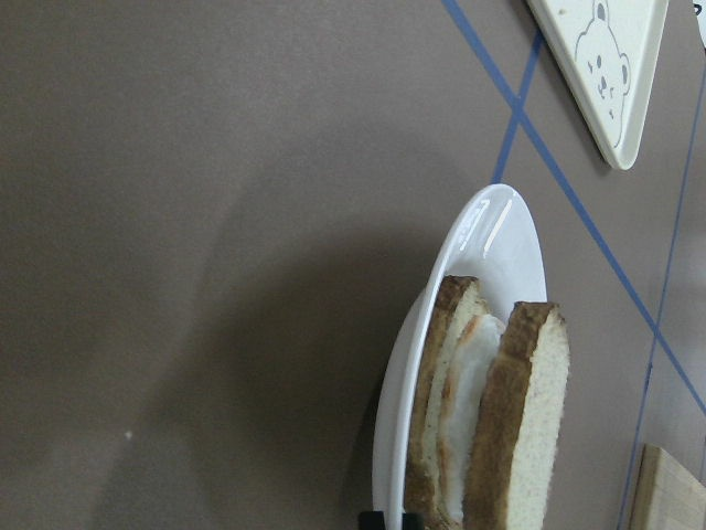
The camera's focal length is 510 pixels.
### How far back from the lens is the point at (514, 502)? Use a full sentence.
The estimated depth of the point at (514, 502) from the camera is 18.3cm.

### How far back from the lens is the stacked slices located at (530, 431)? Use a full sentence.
The estimated depth of the stacked slices located at (530, 431) from the camera is 19.2cm.

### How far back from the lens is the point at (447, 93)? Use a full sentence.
The estimated depth of the point at (447, 93) from the camera is 27.2cm.

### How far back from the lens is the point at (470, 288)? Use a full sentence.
The estimated depth of the point at (470, 288) from the camera is 20.2cm.

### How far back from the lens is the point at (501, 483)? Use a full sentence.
The estimated depth of the point at (501, 483) from the camera is 17.8cm.

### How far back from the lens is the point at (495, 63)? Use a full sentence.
The estimated depth of the point at (495, 63) from the camera is 30.6cm.

